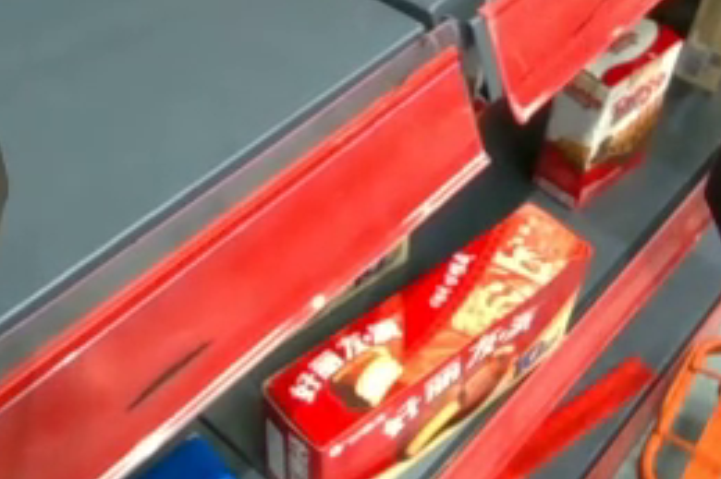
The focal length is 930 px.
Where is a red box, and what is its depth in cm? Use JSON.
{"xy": [375, 400], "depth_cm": 54.7}
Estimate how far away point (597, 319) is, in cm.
72.0
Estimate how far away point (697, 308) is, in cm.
104.4
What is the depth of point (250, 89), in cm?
24.8
